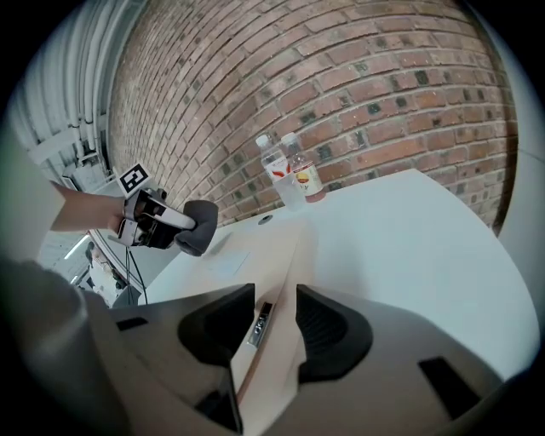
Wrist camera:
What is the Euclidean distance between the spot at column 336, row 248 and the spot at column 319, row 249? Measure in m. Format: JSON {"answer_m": 0.030}
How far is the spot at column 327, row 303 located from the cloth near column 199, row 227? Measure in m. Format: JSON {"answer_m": 0.238}
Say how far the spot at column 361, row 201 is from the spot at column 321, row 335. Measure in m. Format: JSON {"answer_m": 0.277}
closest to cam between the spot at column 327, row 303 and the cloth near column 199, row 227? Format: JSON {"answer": "spot at column 327, row 303"}
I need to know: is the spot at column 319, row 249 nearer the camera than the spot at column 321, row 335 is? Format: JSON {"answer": false}
